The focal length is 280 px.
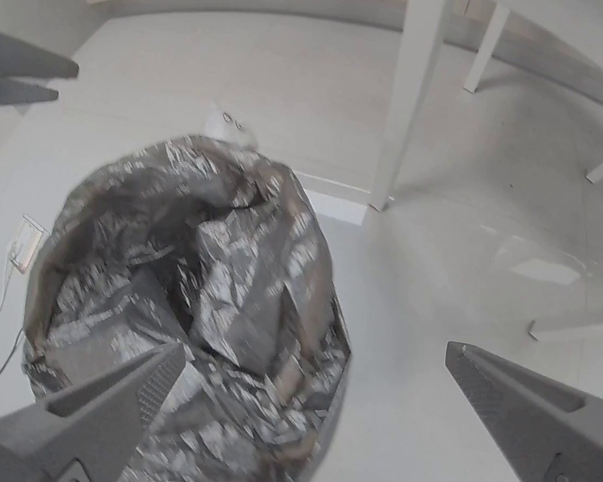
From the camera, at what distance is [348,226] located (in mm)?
439

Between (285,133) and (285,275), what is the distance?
411 mm

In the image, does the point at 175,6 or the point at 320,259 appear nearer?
the point at 320,259

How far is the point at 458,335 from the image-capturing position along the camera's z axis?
14.75 inches

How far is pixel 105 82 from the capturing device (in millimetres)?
631

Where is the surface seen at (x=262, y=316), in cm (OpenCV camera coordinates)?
(-2.2, 4.4, 15.9)

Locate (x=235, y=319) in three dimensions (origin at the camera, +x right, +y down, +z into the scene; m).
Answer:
(-0.039, 0.047, 0.163)

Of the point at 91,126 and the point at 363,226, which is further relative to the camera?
the point at 91,126

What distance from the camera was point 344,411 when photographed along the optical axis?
36.5cm

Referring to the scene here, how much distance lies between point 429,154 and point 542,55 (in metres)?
0.431

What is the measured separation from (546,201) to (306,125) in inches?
19.08

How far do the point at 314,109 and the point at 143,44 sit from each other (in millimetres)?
637

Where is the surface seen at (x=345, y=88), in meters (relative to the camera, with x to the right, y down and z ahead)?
(0.091, -0.316, 0.524)

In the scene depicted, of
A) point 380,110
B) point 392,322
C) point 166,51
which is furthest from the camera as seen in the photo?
point 166,51

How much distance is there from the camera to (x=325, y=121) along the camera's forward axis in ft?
1.651

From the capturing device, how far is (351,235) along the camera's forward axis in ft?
1.426

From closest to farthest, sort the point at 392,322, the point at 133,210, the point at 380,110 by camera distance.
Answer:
the point at 133,210
the point at 392,322
the point at 380,110

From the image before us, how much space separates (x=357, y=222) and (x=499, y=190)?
0.897 ft

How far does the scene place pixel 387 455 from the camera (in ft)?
1.117

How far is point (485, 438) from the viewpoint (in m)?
0.327

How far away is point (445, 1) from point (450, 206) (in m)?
0.358

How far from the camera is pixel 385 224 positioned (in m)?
0.433

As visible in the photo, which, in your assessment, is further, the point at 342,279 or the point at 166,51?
the point at 166,51
